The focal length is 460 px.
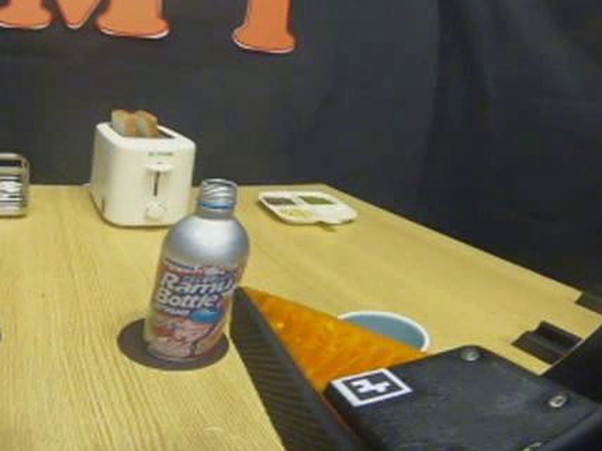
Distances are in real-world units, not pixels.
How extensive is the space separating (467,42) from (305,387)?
1.13 metres

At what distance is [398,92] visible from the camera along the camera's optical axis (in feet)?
3.49

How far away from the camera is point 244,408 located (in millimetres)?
323

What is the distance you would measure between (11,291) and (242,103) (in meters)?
0.62

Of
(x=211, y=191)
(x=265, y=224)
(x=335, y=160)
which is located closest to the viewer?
(x=211, y=191)

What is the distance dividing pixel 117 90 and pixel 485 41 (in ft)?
2.81

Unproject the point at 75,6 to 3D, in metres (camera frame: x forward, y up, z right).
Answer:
(0.625, 0.429, -0.359)

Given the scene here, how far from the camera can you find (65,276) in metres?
0.44

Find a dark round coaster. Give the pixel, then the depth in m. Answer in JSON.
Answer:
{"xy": [139, 349], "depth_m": 0.357}

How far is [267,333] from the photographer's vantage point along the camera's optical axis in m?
0.12

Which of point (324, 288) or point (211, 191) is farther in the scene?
point (324, 288)

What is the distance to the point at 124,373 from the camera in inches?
12.75

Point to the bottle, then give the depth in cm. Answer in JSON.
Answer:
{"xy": [196, 273], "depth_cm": 31.4}

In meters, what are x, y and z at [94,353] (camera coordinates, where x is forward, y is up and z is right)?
(0.336, -0.125, -0.154)

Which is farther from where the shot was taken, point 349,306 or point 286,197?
point 286,197

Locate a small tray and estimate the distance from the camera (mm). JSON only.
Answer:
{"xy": [307, 207], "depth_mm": 817}

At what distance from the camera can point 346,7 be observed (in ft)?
2.97

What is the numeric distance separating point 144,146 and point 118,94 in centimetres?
24.3

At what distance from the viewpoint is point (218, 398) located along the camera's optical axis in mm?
326

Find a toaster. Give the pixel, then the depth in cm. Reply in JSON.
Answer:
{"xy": [141, 172], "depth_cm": 57.8}

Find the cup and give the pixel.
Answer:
(386, 328)

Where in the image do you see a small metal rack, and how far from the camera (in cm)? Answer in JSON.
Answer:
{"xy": [3, 183], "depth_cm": 51.5}

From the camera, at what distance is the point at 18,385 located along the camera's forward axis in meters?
0.27
